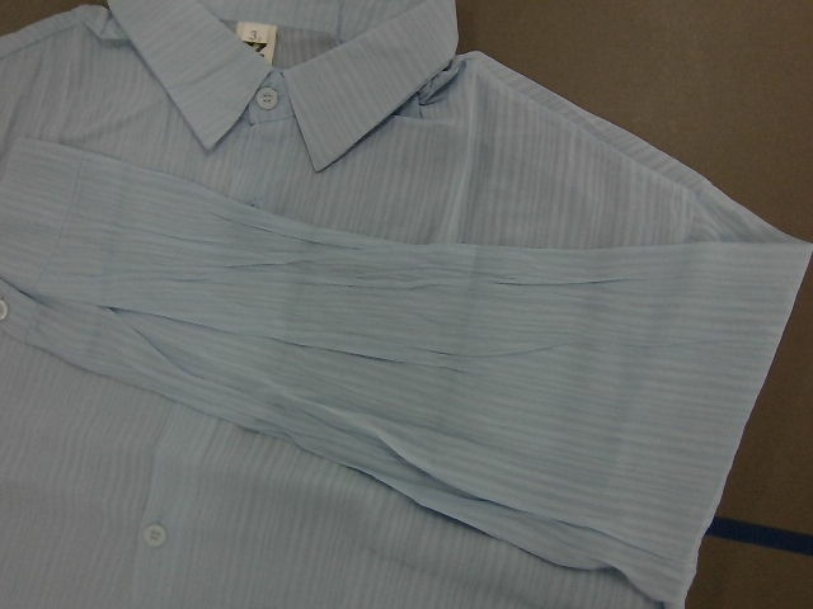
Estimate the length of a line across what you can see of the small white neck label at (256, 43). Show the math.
True size ≈ 1.9 cm
Endpoints: (243, 42), (275, 45)
Size in the image = √((275 - 243)² + (45 - 42)²) = 32 px
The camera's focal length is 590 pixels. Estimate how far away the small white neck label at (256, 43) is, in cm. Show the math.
Depth = focal length · true size / size in the image = 590 · 1.9 / 32 = 35.0 cm
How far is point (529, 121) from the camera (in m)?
0.326
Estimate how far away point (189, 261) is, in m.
0.337
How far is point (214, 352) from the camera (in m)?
0.328
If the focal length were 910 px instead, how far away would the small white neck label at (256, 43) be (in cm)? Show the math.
Depth = focal length · true size / size in the image = 910 · 1.9 / 32 = 54.0 cm
